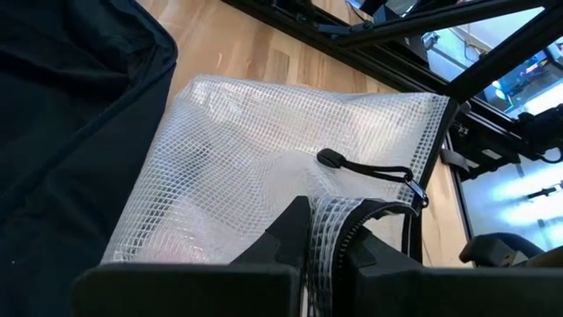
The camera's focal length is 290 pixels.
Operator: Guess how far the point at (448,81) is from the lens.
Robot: 53.6 cm.
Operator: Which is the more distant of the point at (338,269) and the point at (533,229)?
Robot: The point at (533,229).
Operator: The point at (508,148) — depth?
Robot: 59.0 cm.
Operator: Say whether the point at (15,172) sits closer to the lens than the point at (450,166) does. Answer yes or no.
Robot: Yes.
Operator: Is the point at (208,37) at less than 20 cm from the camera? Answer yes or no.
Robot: No.
